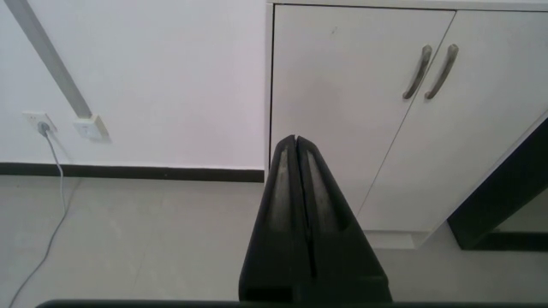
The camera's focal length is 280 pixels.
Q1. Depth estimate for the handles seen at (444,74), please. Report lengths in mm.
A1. 479

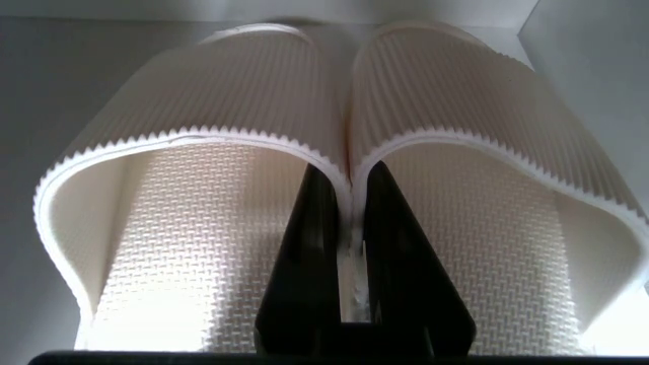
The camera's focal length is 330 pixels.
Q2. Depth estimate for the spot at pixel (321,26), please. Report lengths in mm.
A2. 241

